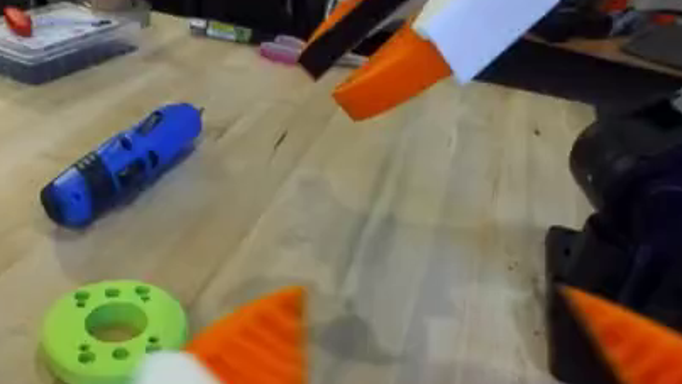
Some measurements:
(1) Tell me if the fat bright blue screwdriver at pixel (131, 159) would slide into a 2 cm opening without touching the sides. (Y/N)
Solution: N
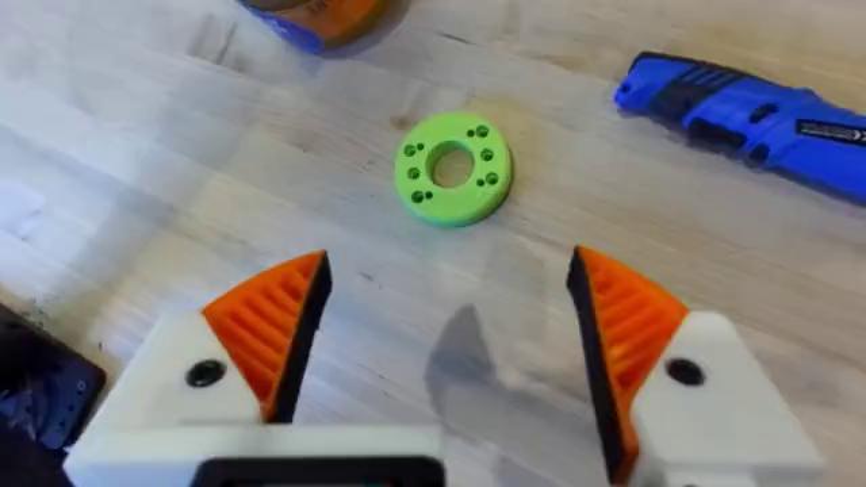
(2) Tell me if the lime-green disc at pixel (452, 207) would slide into a 4.8 cm opening without touching the sides. (Y/N)
Solution: N
